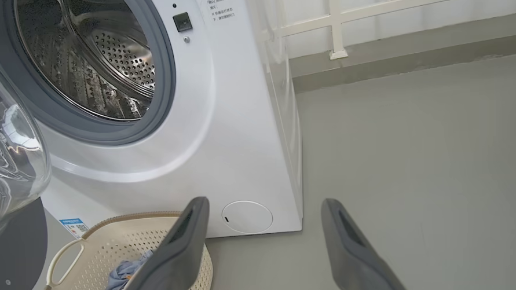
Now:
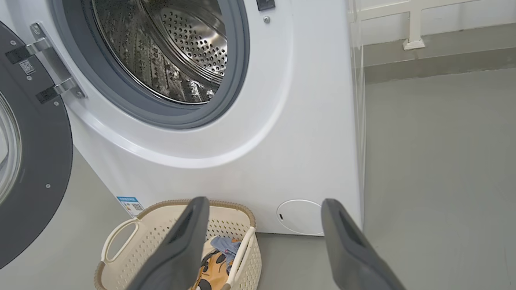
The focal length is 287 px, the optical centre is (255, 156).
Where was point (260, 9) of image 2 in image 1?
[179, 30]
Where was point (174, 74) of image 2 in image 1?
[111, 93]
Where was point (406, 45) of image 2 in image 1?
[331, 55]
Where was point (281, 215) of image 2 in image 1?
[226, 218]
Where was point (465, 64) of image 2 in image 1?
[383, 69]
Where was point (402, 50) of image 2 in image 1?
[328, 60]
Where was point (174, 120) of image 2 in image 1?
[110, 136]
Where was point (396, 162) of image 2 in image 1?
[329, 160]
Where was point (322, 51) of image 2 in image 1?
[238, 65]
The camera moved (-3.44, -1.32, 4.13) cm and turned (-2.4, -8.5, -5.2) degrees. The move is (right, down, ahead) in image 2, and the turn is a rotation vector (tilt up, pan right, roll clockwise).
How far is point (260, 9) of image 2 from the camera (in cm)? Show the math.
Same point in image 1: (179, 30)
Lens distortion: small
Corrected for the turn = (179, 30) rotated by (2.4, 8.5, 5.2) degrees = (234, 14)
Disparity in x = 234 − 260 = -26 px
Pixels from centre = 234 − 255 = -21 px
Depth = (focal length × move right − pixels from centre × move ahead) / disparity = (287 × (-3.44) − (-21) × 4.13) / (-26) = (-987.28 − (-86.73)) / (-26) = -900.55 / (-26) = 34.6 cm
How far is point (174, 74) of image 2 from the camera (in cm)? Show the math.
Same point in image 1: (111, 93)
Lens distortion: small
Corrected for the turn = (111, 93) rotated by (2.4, 8.5, 5.2) degrees = (166, 74)
Disparity in x = 166 − 174 = -8 px, too small to triangulate
Depth by eye ≈ 59.1 cm
